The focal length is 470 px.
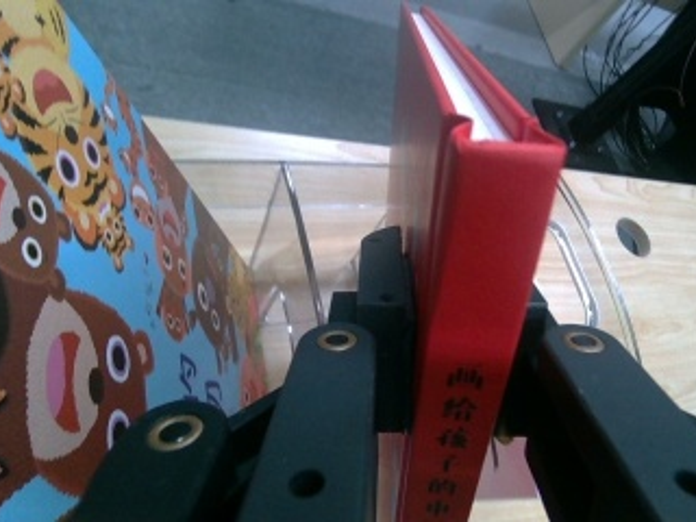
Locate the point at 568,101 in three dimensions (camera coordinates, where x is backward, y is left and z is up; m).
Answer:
(-1.942, -0.942, 0.683)

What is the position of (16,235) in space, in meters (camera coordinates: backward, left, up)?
(-0.091, 0.061, 0.005)

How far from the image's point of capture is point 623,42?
198.8 cm

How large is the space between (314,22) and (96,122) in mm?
1726

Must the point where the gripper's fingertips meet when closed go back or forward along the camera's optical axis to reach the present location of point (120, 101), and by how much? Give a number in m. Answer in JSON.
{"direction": "forward", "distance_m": 0.044}

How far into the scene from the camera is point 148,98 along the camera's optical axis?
1318 mm

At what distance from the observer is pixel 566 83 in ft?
6.550

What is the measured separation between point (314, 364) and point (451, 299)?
0.023 m

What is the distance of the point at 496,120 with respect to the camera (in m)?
0.066

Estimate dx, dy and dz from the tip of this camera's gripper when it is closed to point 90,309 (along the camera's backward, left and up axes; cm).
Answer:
(0.0, 7.6, -0.9)

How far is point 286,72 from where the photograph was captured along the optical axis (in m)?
1.519

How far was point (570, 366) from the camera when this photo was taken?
6.7 cm

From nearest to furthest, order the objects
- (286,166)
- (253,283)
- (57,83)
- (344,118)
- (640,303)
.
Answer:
1. (57,83)
2. (286,166)
3. (253,283)
4. (640,303)
5. (344,118)

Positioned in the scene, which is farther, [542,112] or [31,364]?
[542,112]

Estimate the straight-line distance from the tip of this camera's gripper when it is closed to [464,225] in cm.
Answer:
5.3

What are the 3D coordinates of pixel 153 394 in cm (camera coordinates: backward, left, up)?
(-13.3, 5.3, -3.7)

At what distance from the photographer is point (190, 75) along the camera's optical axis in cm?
139.8

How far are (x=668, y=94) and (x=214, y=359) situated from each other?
1702 millimetres

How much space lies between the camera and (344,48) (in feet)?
5.437

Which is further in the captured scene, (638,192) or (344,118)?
(344,118)

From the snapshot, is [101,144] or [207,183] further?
[207,183]

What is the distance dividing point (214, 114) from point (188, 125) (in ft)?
3.467

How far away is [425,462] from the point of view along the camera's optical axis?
8.0 centimetres

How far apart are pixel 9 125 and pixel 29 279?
0.031 meters

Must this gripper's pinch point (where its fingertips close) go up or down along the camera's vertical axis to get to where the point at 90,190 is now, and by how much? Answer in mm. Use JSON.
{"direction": "up", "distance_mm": 20}

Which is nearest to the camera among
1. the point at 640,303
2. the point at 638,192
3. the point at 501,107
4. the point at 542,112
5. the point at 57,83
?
the point at 501,107

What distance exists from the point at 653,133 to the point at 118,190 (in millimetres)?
1964
